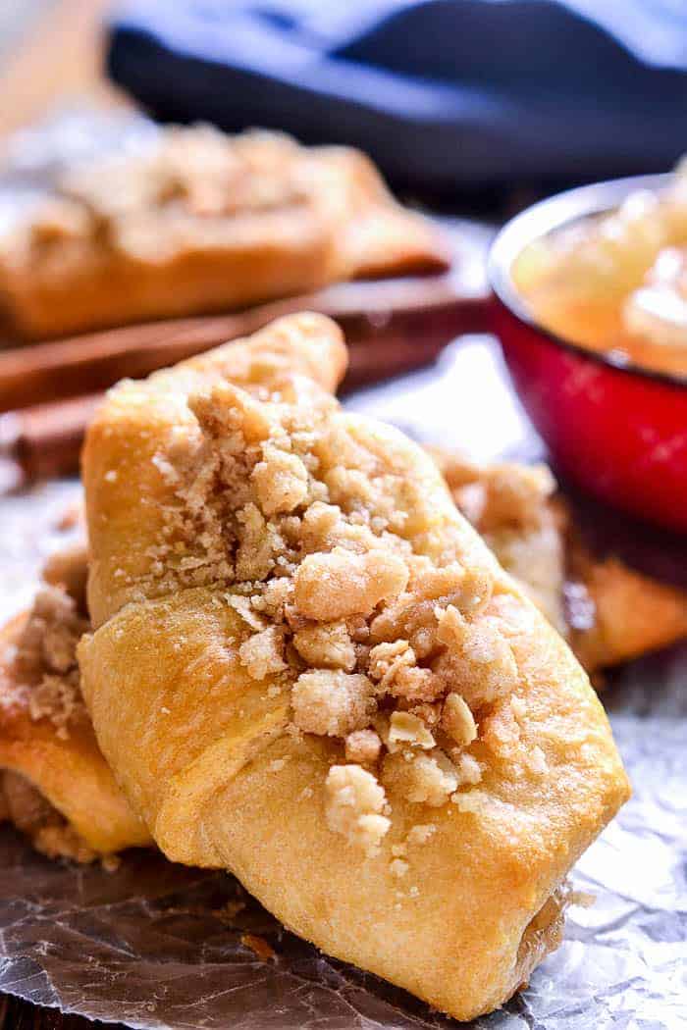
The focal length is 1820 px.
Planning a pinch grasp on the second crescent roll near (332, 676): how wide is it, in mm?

59

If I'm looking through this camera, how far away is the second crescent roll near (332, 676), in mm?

240

